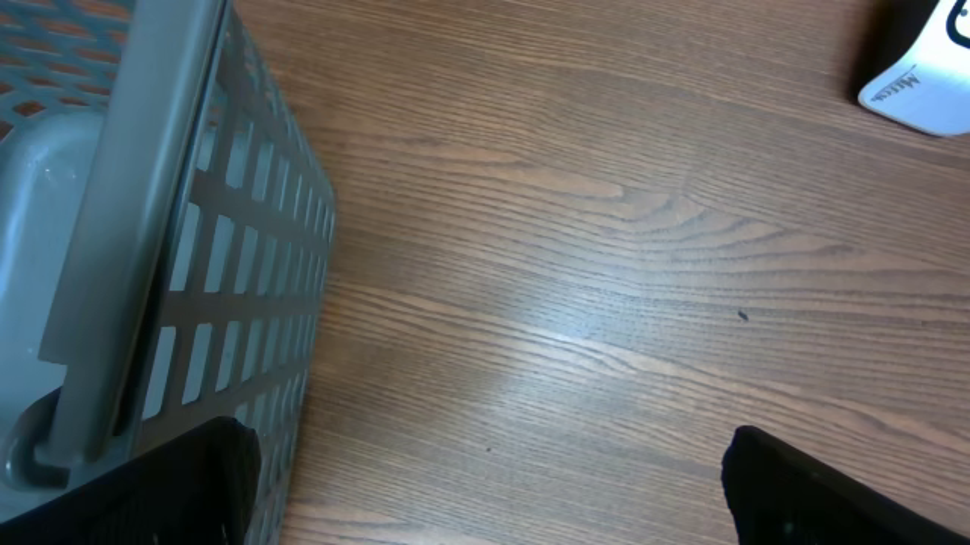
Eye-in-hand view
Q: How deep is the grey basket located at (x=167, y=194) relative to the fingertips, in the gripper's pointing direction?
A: 3.6 centimeters
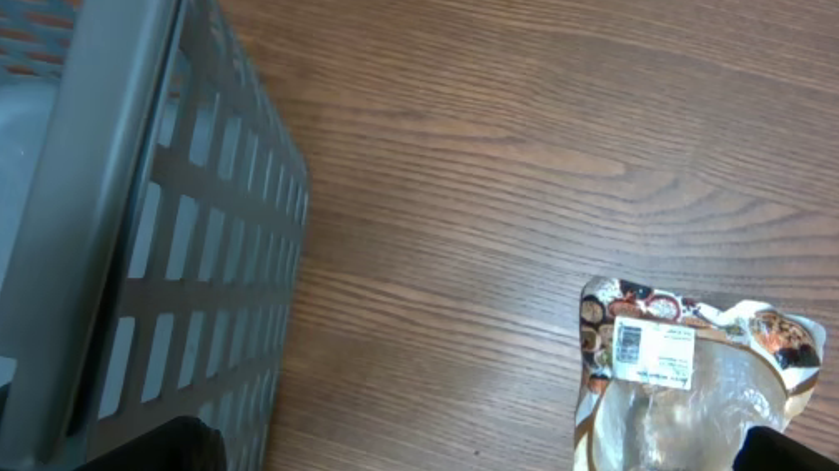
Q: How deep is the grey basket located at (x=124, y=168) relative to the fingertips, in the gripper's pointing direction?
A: 3.1 centimeters
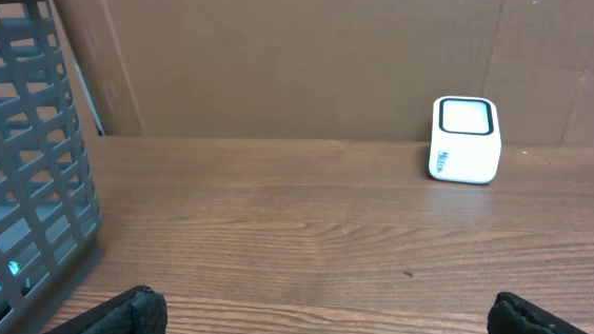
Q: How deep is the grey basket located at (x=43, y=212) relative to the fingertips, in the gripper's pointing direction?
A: 17.1 centimeters
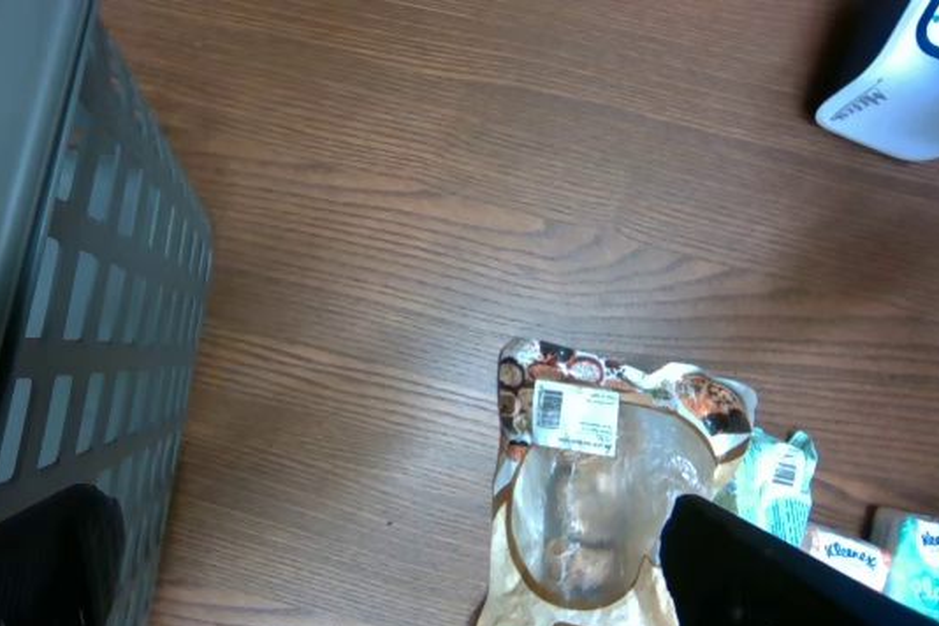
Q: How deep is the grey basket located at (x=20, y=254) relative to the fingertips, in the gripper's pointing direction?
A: 2.4 centimeters
